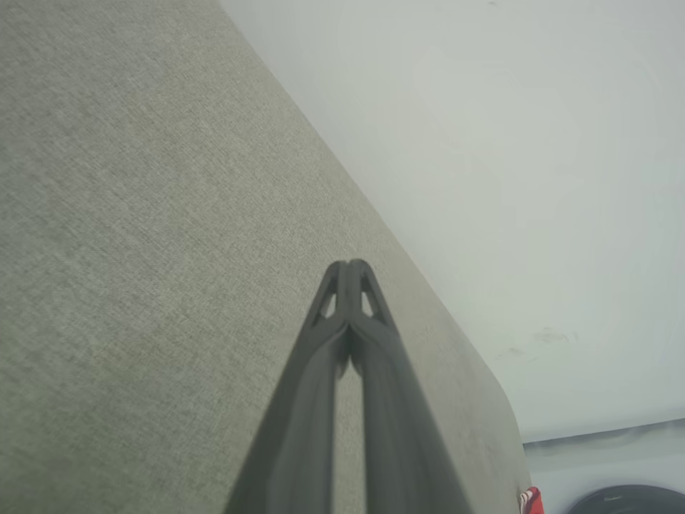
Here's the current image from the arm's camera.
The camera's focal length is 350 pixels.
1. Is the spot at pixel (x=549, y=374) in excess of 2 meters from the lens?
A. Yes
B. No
B.
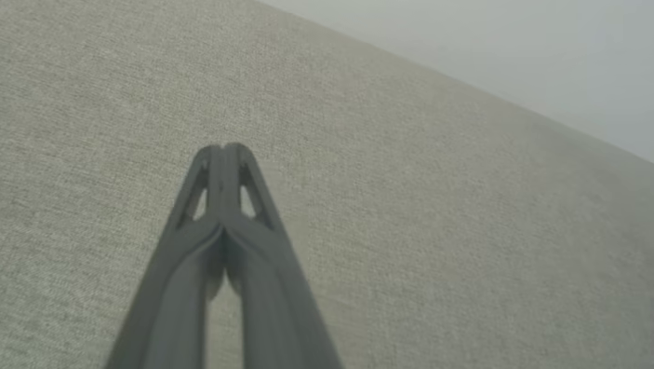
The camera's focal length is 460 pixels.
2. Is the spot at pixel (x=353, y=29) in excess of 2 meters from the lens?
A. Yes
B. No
B.
